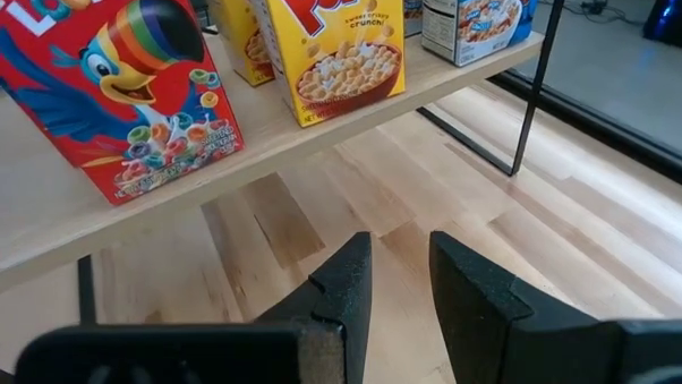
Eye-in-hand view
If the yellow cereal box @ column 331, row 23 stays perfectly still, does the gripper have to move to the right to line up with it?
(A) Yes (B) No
(B)
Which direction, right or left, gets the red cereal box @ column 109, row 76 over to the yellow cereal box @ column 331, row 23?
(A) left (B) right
(B)
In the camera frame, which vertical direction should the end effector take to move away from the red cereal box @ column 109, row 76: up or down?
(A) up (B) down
(B)
